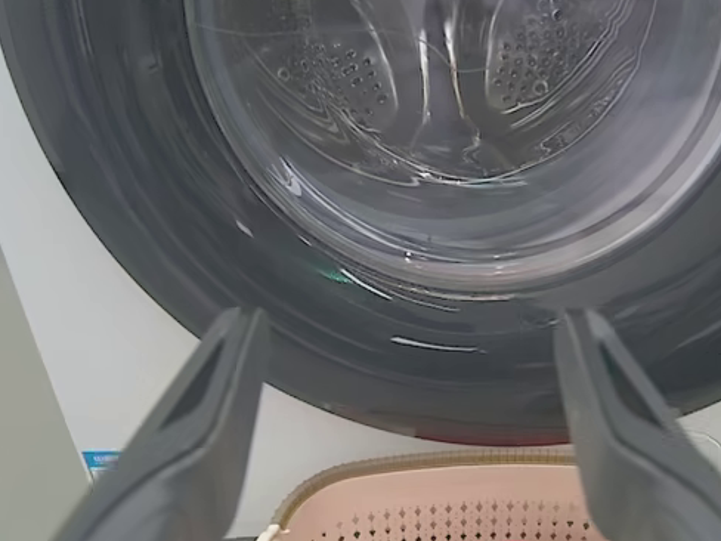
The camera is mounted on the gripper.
What's the straight distance from the spot at (x=534, y=142) over to the spot at (x=296, y=280)? (Unit: m) Leave out the unit. 0.170
What's the straight distance from the spot at (x=421, y=250) over to the spot at (x=16, y=96)? (Unit: m) Leave out the unit. 0.253
What's the straight distance from the spot at (x=544, y=0) over to the spot at (x=201, y=287)? (Unit: m) Leave out the unit. 0.263
Depth reading at the spot at (x=201, y=287)? (Unit: m) Leave out the unit. 0.447
What distance separates the spot at (x=544, y=0) from the camera? (Unit: m) Leave out the unit. 0.394
Give me the range from the camera to the spot at (x=421, y=250). (Unit: m) Leave out the unit. 0.460
